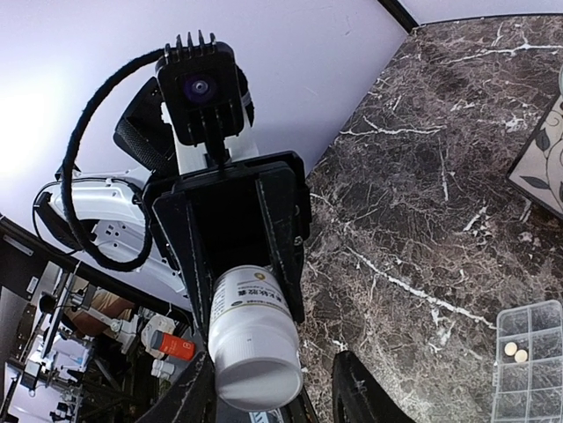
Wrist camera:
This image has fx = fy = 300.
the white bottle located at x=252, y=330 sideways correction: 0.7 centimeters left
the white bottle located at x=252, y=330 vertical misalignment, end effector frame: 1.3 centimeters up
